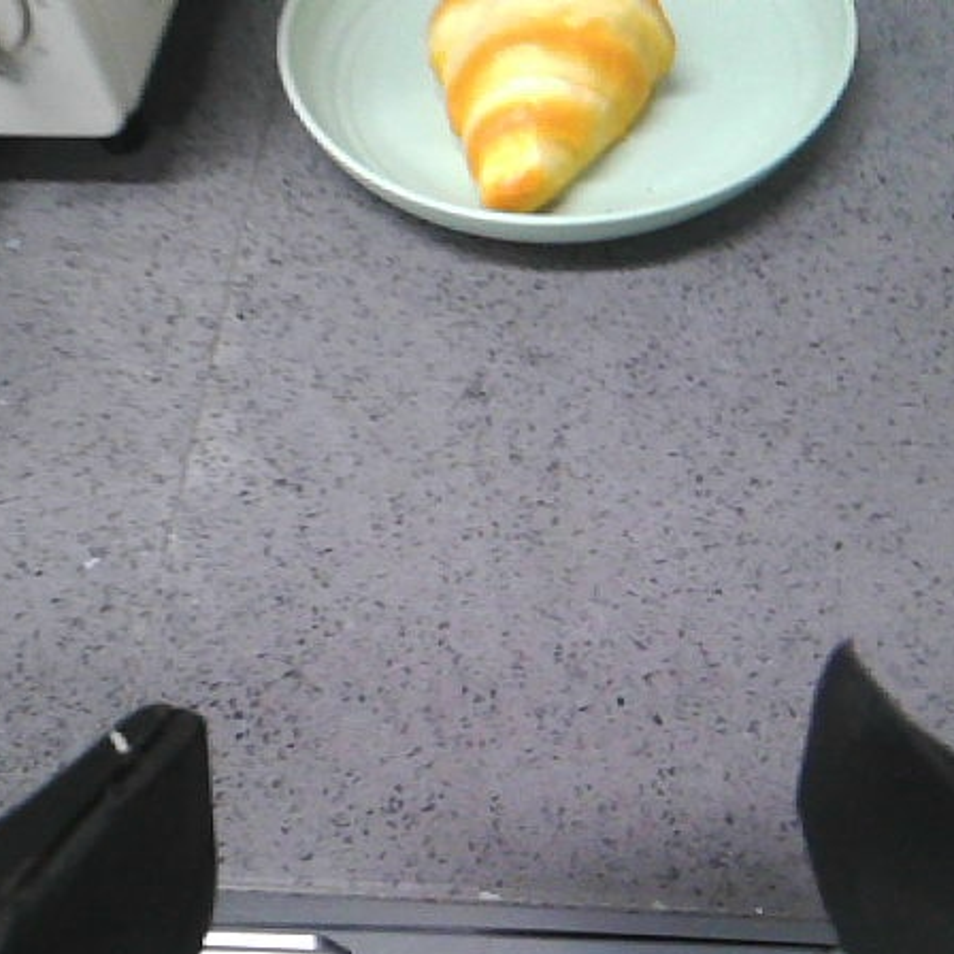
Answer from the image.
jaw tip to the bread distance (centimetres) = 26.7
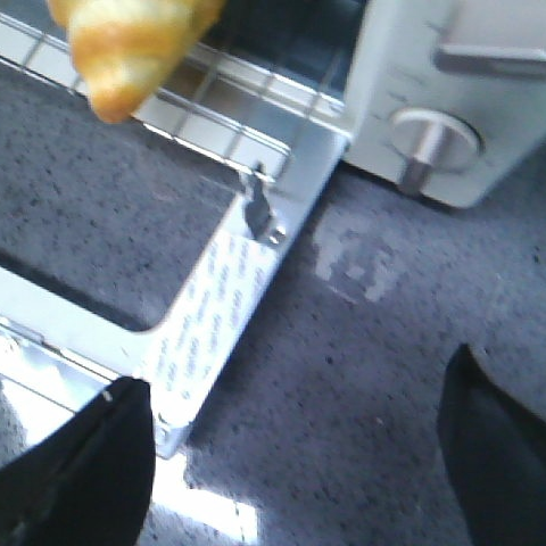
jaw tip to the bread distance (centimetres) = 14.5
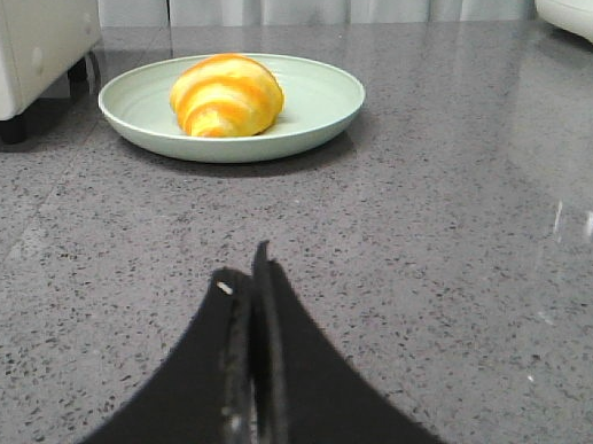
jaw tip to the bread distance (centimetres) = 27.0
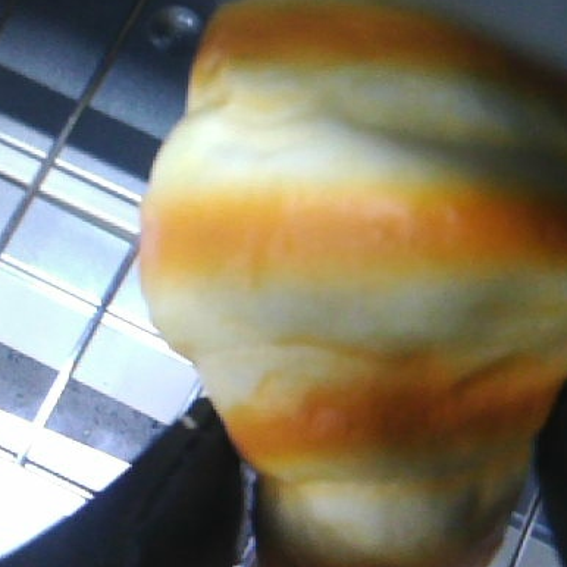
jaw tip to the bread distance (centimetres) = 4.3
